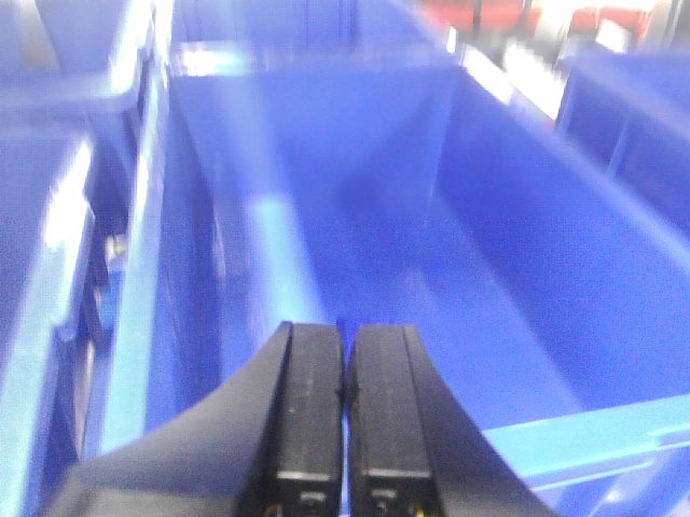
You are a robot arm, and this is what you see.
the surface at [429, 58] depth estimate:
61.3 centimetres
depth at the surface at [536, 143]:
47.6 centimetres
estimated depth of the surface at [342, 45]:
105.6 centimetres
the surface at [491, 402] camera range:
44.1 centimetres
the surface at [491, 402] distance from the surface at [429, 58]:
38.1 centimetres
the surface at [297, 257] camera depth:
58.4 centimetres
